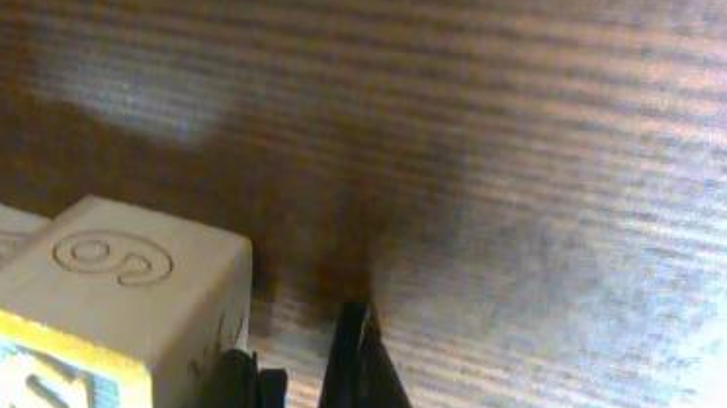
**Question:** need distance pixel (610, 268) to pixel (546, 88)
I need it in meters. Just the number.
**Answer:** 0.025

**Question:** Quick one: depth of pixel (231, 287) in meters? Just the number.
**Answer:** 0.090

**Question:** What distance is pixel (114, 219) from the camera at in meters? Just the number.
**Answer:** 0.094

**Question:** How far does pixel (610, 268) lie from the point of view of this shot in meters? Just the number.
**Answer:** 0.086

**Question:** Which is at less depth: pixel (59, 204) or pixel (546, 88)?
**Answer:** pixel (546, 88)

**Question:** What's the z-distance of pixel (587, 244) from the camera in meters? Just the number.
**Answer:** 0.085

